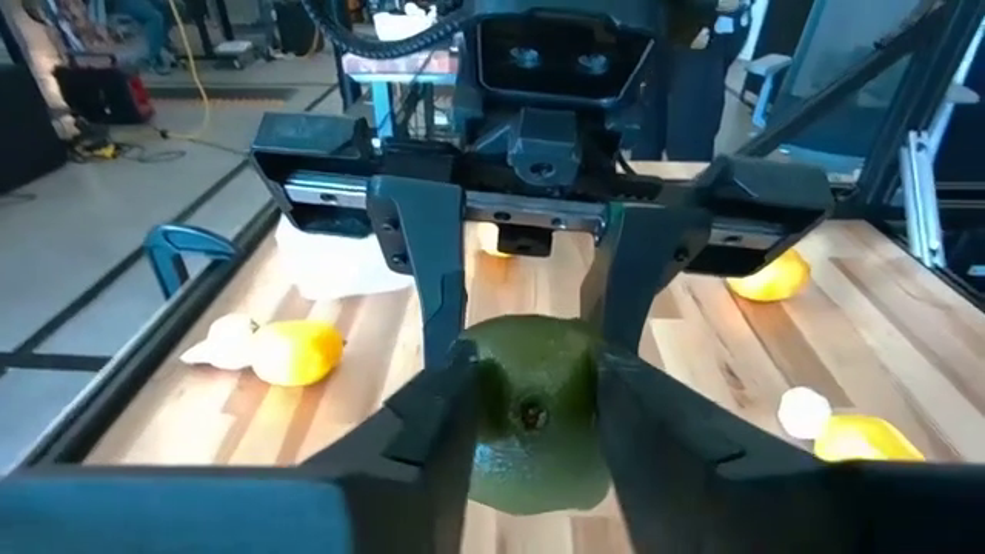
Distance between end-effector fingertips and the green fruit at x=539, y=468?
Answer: 2.1 centimeters
